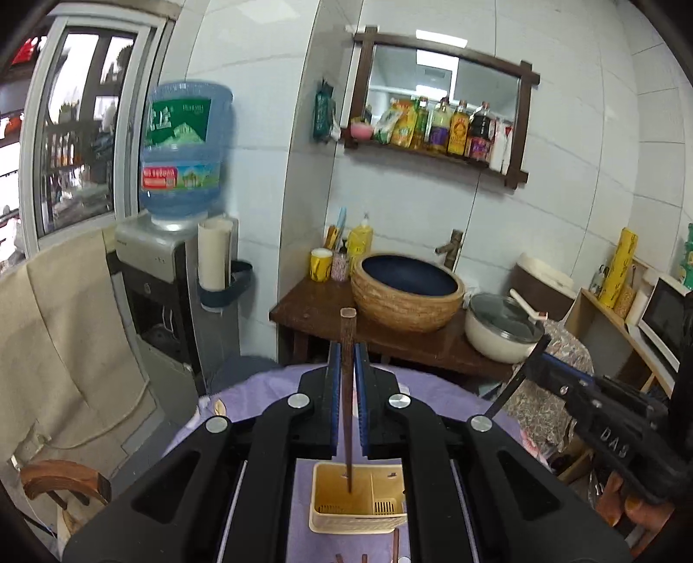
**Distance from the purple flowered tablecloth at pixel (264,389) to the dark wooden counter at pixel (312,310)? (in m)**
0.376 metres

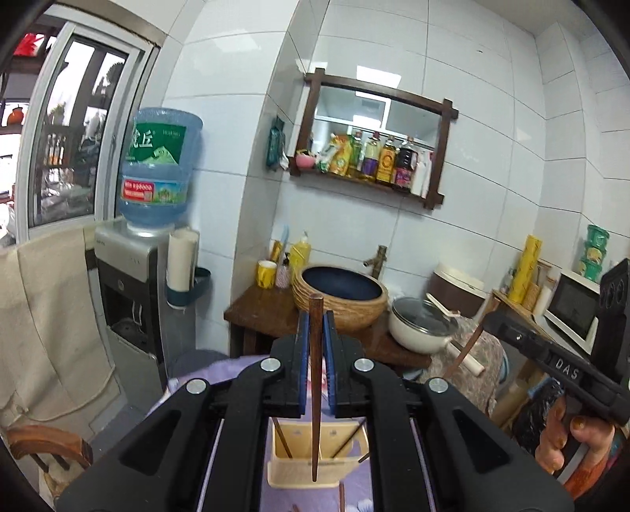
**Distance from the surface at (171,192) to the white pot at pixel (421,325)? (in m)**
0.944 metres

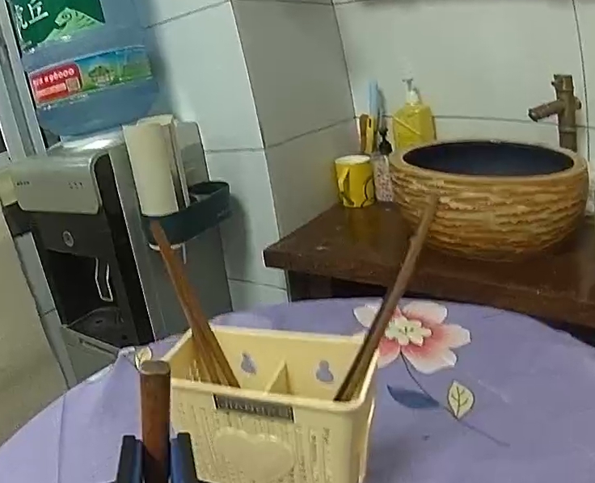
**Distance from the cream utensil holder at pixel (273,451) to the woven basin at pixel (491,199)? (in m)**
0.564 metres

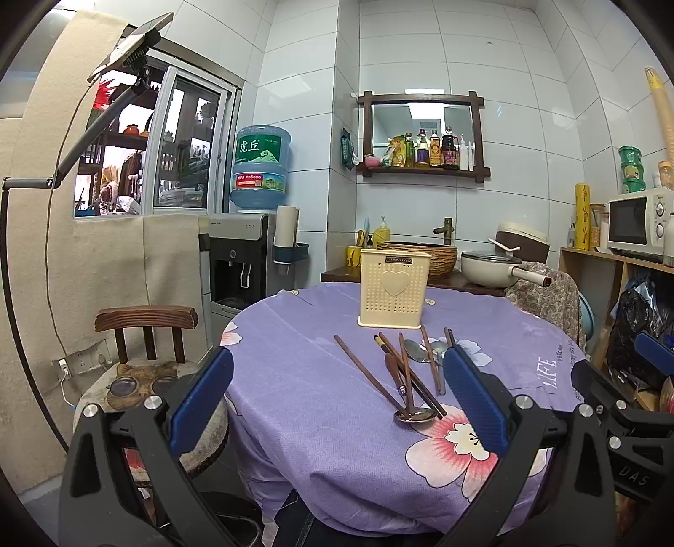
**Distance from the wooden chair at pixel (148,333) to the purple flowered cloth at pixel (303,379)? (in m)**
0.425 metres

